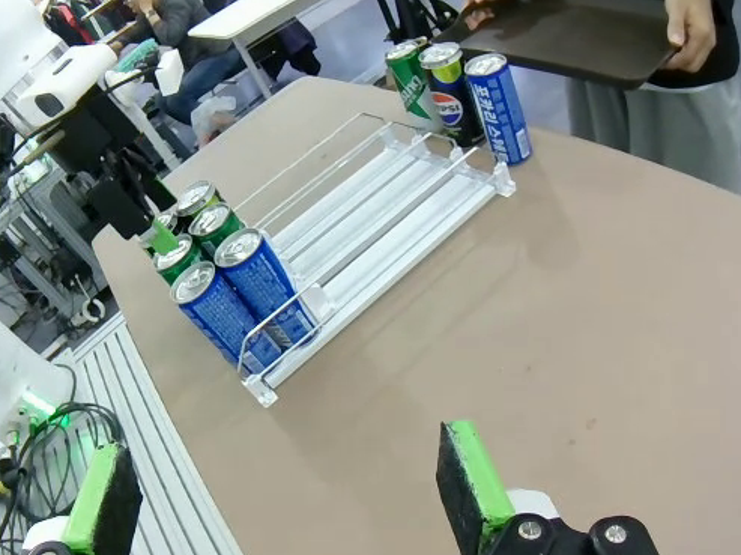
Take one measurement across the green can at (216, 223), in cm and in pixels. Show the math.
Actual size ~ 4.8 cm
Edge pixels: (198, 241), (231, 210)
Apparent size = sqrt((231 - 198)**2 + (241 - 210)**2) = 45 px
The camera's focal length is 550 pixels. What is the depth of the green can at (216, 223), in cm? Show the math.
Distance from the camera = focal length * actual size / apparent size = 550 * 4.8 / 45 = 58.7 cm
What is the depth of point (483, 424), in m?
0.433
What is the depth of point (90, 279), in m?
2.779
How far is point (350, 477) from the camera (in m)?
0.457
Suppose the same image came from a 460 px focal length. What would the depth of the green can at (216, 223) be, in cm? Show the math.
Distance from the camera = focal length * actual size / apparent size = 460 * 4.8 / 45 = 49.1 cm
